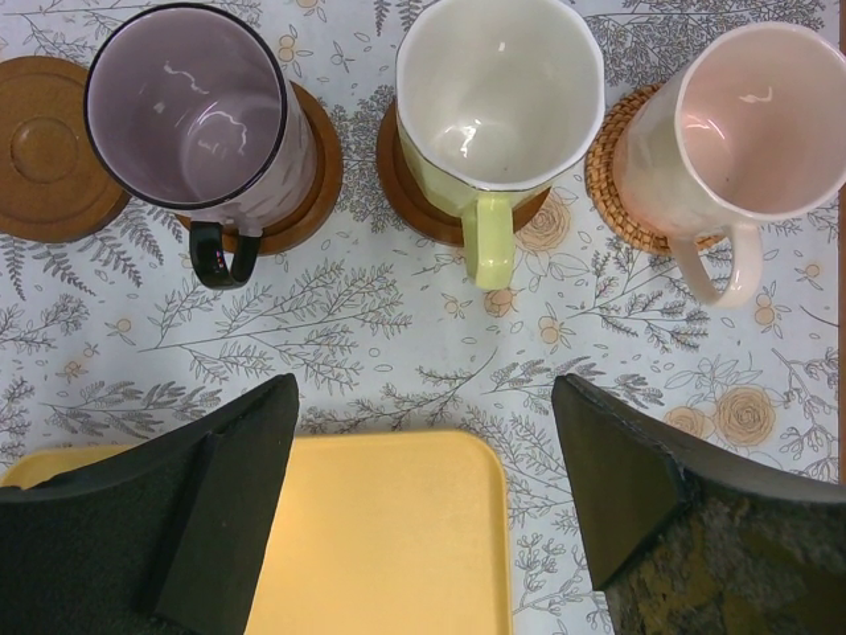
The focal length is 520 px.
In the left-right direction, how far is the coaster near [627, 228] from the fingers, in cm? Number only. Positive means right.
12.4
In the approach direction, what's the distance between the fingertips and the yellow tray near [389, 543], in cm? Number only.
2.0
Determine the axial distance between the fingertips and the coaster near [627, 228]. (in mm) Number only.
169
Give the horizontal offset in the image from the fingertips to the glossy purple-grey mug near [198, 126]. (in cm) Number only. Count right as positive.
-13.4
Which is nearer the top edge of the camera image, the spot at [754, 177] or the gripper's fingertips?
the spot at [754, 177]
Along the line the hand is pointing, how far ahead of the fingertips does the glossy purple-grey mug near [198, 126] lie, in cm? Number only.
19.9
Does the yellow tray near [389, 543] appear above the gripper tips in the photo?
no
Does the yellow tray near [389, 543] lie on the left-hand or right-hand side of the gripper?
left
